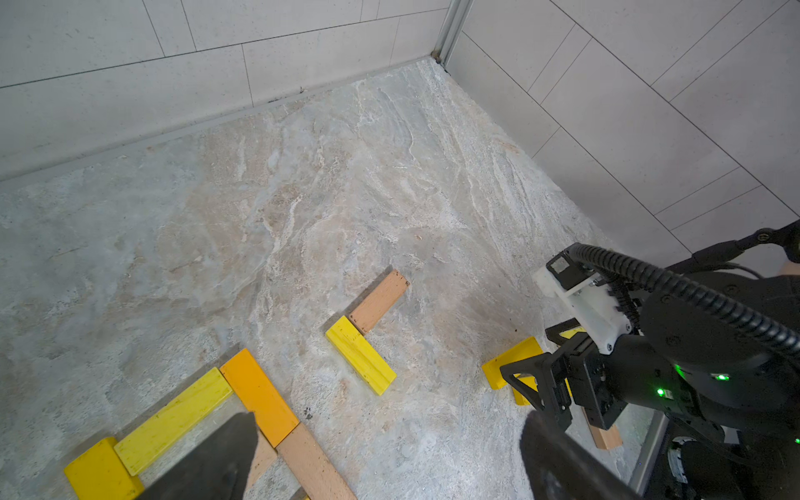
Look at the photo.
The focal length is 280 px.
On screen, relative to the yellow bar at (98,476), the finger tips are higher.
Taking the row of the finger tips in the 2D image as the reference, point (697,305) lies above it.
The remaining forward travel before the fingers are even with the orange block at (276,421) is 11.1 cm.
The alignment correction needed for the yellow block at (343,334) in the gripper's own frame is 5.2 cm left and 12.5 cm down.
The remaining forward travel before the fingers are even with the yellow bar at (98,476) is 6.4 cm.
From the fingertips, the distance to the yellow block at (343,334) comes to 23.1 cm.
